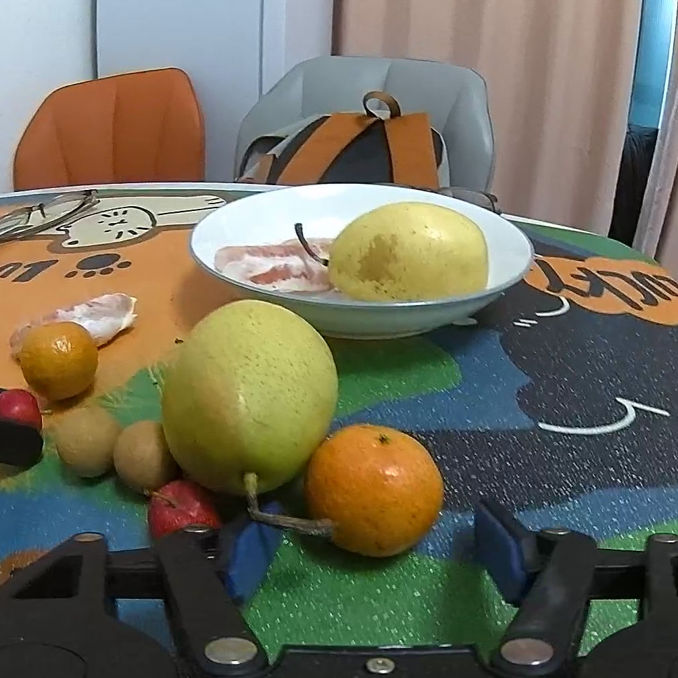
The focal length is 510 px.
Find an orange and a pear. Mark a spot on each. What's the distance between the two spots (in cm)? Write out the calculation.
Orange: pixel (374, 482), depth: about 14.0 cm
Pear: pixel (251, 385), depth: about 13.9 cm
Offset across the image: about 4.4 cm
Depth offset = 14.0 - 13.9 = 0.1 cm
Straight-line distance = sqrt(offset across the image^2 + depth offset^2) = sqrt(4.4^2 + 0.1^2) = 4.4 cm
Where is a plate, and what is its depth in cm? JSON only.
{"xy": [265, 218], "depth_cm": 33.8}
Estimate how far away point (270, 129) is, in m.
0.813
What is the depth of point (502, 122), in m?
1.328
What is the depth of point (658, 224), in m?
1.357
